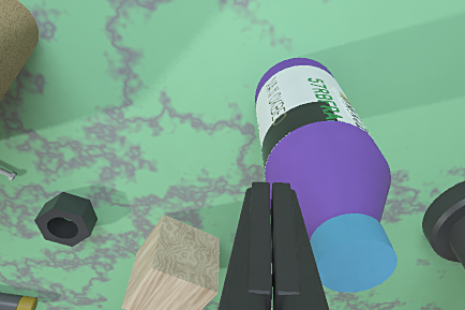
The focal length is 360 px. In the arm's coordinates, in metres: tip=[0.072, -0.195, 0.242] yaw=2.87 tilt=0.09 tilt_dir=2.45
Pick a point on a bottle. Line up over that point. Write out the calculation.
Bottle: at (327, 172)
Going straight down, the gripper lands at: (249, 52)
Error right in the image ≈ 0.028 m
Error up in the image ≈ -0.013 m
Image right, in the arm's axes = (cos(yaw), sin(yaw)) = (cos(2.87), sin(2.87)) = (-0.963, 0.268)
Image up, in the arm's axes = (-sin(yaw), cos(yaw)) = (-0.268, -0.963)
Move = error right · image right + error up · image up = 0.028 · (-0.963, 0.268) + (-0.013) · (-0.268, -0.963) = (-0.023, 0.020) m
New position = tip + move = (0.072, -0.195) + (-0.023, 0.020) = (0.049, -0.175) m
Distance to move = √((-0.023)² + 0.020²) = 0.030 m
Lined up to begin with (within 0.02 m)? 0.030 ≥ 0.02, so no
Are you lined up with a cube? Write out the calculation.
Cube: at (174, 272)
Going straight down, the gripper lands at: (249, 52)
Error right in the image ≈ -0.059 m
Error up in the image ≈ -0.153 m
Image right, in the arm's axes = (cos(yaw), sin(yaw)) = (cos(2.87), sin(2.87)) = (-0.963, 0.268)
Image up, in the arm's axes = (-sin(yaw), cos(yaw)) = (-0.268, -0.963)
Move = error right · image right + error up · image up = -0.059 · (-0.963, 0.268) + (-0.153) · (-0.268, -0.963) = (0.098, 0.132) m
New position = tip + move = (0.072, -0.195) + (0.098, 0.132) = (0.170, -0.063) m
Distance to move = √(0.098² + 0.132²) = 0.164 m
Lined up (within 0.02 m)? 0.164 ≥ 0.02, so no
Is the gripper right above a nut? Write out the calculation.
Nut: at (62, 226)
Going straight down, the gripper lands at: (249, 52)
Error right in the image ≈ -0.159 m
Error up in the image ≈ -0.147 m
Image right, in the arm's axes = (cos(yaw), sin(yaw)) = (cos(2.87), sin(2.87)) = (-0.963, 0.268)
Image up, in the arm's axes = (-sin(yaw), cos(yaw)) = (-0.268, -0.963)
Move = error right · image right + error up · image up = -0.159 · (-0.963, 0.268) + (-0.147) · (-0.268, -0.963) = (0.193, 0.099) m
New position = tip + move = (0.072, -0.195) + (0.193, 0.099) = (0.265, -0.096) m
Distance to move = √(0.193² + 0.099²) = 0.217 m
Lined up (within 0.02 m)? 0.217 ≥ 0.02, so no
